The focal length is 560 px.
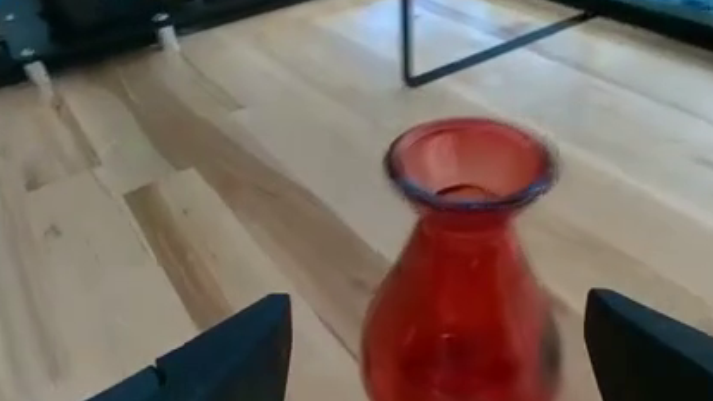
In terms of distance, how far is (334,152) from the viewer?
34.1 centimetres

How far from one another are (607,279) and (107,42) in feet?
1.435

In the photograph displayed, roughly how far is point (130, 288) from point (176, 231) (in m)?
0.041

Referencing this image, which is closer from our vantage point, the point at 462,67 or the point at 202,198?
the point at 202,198

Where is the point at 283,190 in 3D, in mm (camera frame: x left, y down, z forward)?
(40, -6, 315)

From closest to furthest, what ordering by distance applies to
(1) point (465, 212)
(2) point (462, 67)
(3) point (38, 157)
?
(1) point (465, 212)
(3) point (38, 157)
(2) point (462, 67)

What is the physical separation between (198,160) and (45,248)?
97 millimetres

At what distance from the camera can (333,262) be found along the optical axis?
26.4 cm

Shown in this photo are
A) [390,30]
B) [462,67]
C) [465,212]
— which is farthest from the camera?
[390,30]

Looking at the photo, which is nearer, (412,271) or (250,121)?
(412,271)

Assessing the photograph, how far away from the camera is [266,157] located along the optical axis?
13.57 inches

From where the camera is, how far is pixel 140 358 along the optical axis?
23.0 cm

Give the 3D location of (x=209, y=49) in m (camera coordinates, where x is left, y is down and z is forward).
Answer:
(0.127, -0.131, 0.496)

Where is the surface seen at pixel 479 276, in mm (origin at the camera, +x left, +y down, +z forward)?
(-32, 20, 142)

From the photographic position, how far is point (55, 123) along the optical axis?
16.10 inches

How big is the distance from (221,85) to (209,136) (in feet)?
0.262

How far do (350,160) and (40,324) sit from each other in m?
0.177

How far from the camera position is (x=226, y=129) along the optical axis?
377mm

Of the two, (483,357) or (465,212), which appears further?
(483,357)

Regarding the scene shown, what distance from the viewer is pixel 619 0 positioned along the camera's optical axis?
0.465 m

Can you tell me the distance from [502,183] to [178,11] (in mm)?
449

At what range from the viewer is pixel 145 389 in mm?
67

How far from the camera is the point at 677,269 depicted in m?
0.237
